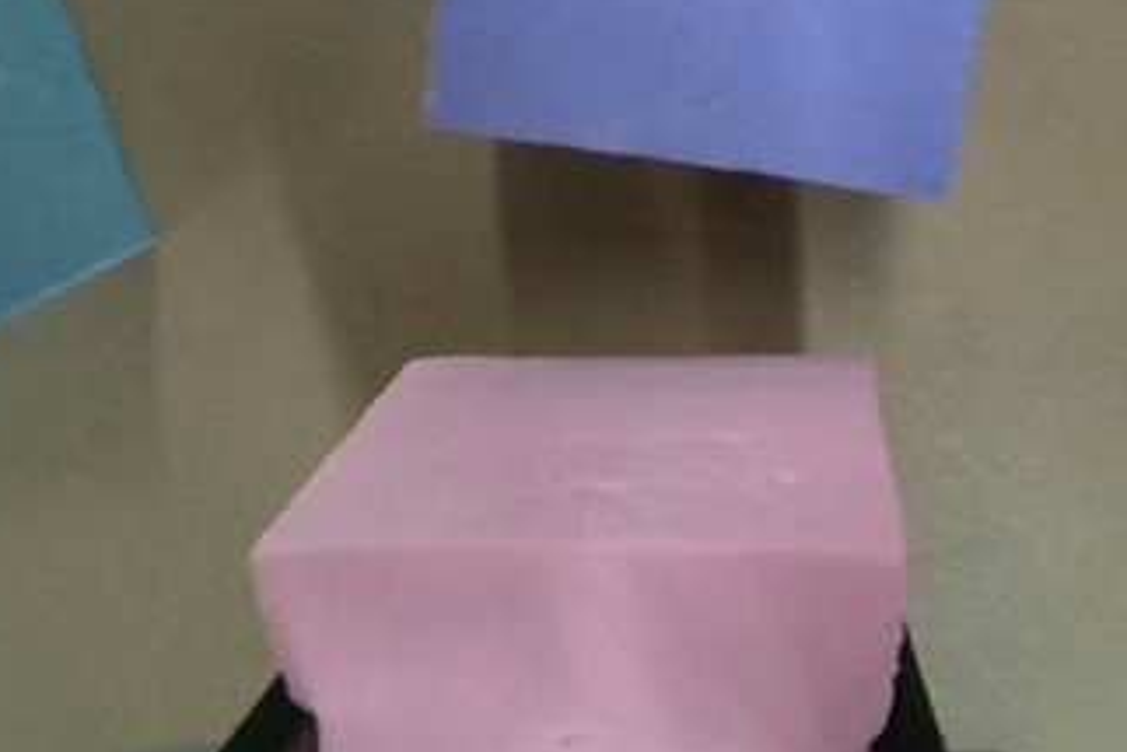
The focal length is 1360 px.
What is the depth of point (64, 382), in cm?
21.8
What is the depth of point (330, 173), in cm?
21.2
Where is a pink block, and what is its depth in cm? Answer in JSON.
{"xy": [586, 606], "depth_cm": 12.4}
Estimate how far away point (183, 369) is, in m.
0.217
